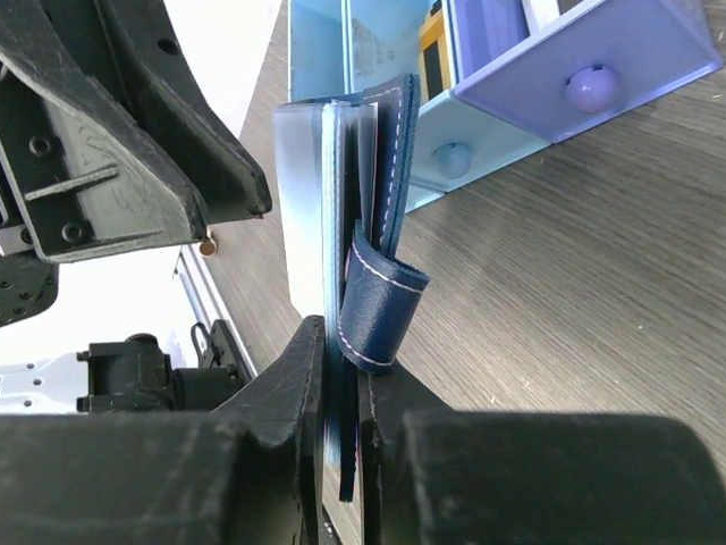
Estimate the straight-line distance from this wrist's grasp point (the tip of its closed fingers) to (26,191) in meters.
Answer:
0.113

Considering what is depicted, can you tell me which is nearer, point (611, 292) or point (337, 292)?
point (337, 292)

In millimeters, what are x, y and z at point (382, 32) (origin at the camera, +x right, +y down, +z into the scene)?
(12, -145, 296)

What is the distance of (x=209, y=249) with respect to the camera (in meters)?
0.619

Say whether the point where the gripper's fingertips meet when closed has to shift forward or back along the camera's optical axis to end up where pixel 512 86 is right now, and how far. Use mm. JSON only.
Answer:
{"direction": "forward", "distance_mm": 51}

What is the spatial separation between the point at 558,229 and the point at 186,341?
555 millimetres

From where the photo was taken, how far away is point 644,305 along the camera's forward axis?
0.209 m

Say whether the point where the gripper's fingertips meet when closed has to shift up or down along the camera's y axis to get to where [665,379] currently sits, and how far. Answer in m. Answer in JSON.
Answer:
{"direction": "down", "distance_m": 0.026}

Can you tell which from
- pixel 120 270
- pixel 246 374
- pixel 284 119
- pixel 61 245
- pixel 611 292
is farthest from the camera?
pixel 120 270

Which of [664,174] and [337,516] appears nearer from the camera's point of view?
[337,516]

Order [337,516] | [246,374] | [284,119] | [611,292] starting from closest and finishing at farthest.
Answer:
[337,516], [284,119], [611,292], [246,374]

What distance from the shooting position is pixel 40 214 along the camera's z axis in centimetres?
15.9

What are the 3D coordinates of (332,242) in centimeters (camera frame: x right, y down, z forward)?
(-0.7, -0.7, 10.8)

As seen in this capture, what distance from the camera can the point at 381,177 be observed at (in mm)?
102

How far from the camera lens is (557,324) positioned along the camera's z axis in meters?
0.240

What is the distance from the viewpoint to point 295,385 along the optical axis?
0.091 m

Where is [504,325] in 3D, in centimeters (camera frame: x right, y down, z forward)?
(7.6, 2.8, 26.5)

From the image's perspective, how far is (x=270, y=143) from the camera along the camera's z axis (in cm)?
52.6

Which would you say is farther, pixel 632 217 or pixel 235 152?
pixel 632 217

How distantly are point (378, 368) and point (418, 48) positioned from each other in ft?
0.892

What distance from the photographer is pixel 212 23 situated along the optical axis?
1.914ft

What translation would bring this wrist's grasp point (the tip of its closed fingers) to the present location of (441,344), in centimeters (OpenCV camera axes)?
(5.4, 2.6, 14.9)

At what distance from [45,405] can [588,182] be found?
16.58 inches

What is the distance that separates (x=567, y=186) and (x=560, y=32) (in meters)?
0.089

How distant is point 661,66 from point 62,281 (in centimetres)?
73.4

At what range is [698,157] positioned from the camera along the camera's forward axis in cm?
19.8

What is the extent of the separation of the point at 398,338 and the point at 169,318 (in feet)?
2.357
